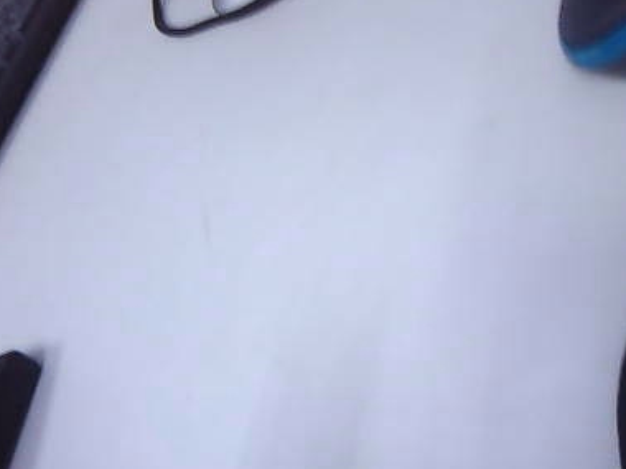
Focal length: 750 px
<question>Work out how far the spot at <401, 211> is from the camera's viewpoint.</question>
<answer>Approximately 22.2 centimeters.</answer>
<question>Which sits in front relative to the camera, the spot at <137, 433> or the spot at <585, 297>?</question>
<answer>The spot at <585, 297>.</answer>
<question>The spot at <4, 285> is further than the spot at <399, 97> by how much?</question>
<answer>Approximately 13.9 centimeters.</answer>
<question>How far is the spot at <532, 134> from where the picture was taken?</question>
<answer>Approximately 20.2 centimeters.</answer>
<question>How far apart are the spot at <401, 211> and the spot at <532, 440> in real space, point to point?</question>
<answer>Approximately 8.6 centimeters.</answer>
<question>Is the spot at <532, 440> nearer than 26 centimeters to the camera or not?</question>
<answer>Yes.</answer>
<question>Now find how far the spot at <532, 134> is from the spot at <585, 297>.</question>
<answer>Approximately 5.6 centimeters.</answer>
